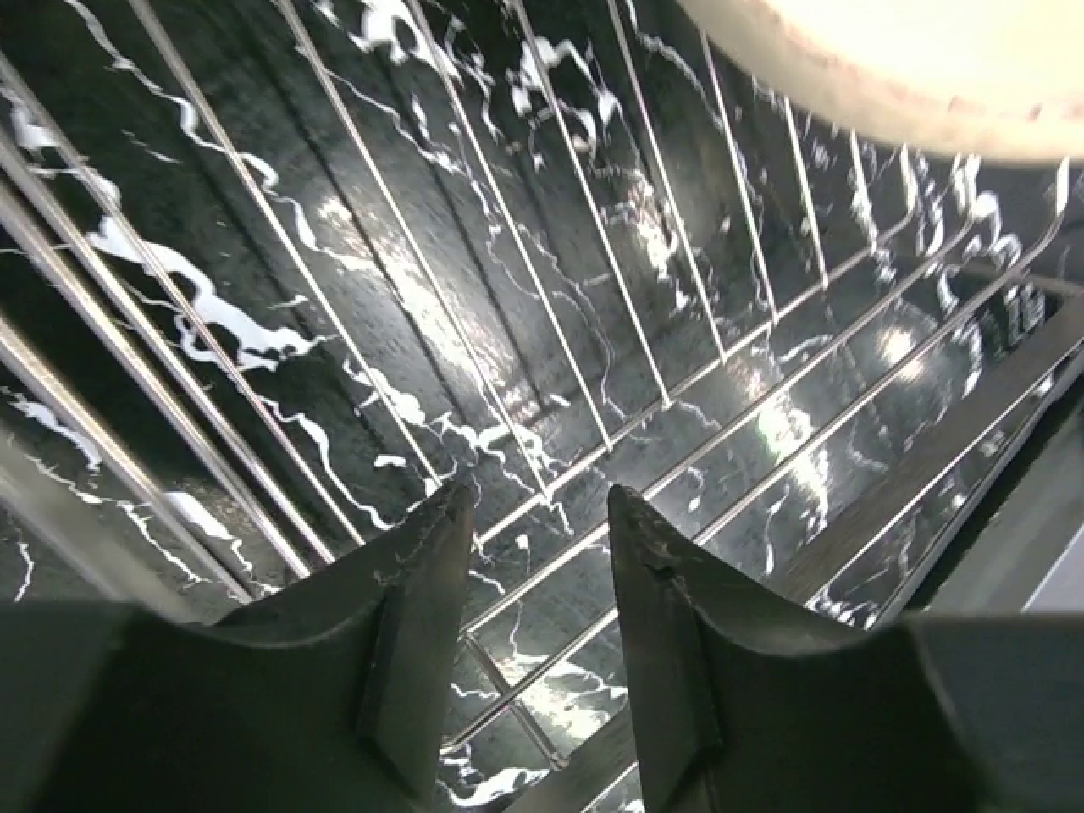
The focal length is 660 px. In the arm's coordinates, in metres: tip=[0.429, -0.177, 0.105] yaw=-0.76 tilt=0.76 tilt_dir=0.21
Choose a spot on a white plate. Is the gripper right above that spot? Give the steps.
White plate: at (979, 77)
Going straight down, the gripper lands at: (409, 405)
Error right in the image ≈ 0.069 m
Error up in the image ≈ 0.087 m
Image right, in the arm's axes = (cos(yaw), sin(yaw)) = (cos(-0.76), sin(-0.76)) = (0.725, -0.689)
Image up, in the arm's axes = (-sin(yaw), cos(yaw)) = (0.689, 0.725)
Move = error right × image right + error up × image up = 0.069 × (0.725, -0.689) + 0.087 × (0.689, 0.725) = (0.110, 0.016) m
Target = tip + move = (0.429, -0.177) + (0.110, 0.016) = (0.539, -0.161) m
Distance to move = √(0.110² + 0.016²) = 0.111 m
Lined up (within 0.02 m)? 0.111 ≥ 0.02, so no
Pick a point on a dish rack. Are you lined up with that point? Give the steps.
Dish rack: at (840, 275)
Going straight down, the gripper lands at: (409, 405)
Error right in the image ≈ 0.215 m
Error up in the image ≈ 0.041 m
Image right, in the arm's axes = (cos(yaw), sin(yaw)) = (cos(-0.76), sin(-0.76)) = (0.725, -0.689)
Image up, in the arm's axes = (-sin(yaw), cos(yaw)) = (0.689, 0.725)
Move = error right × image right + error up × image up = 0.215 × (0.725, -0.689) + 0.041 × (0.689, 0.725) = (0.184, -0.118) m
Target = tip + move = (0.429, -0.177) + (0.184, -0.118) = (0.613, -0.295) m
Distance to move = √(0.184² + (-0.118)²) = 0.219 m
Lined up (within 0.02 m)? 0.219 ≥ 0.02, so no
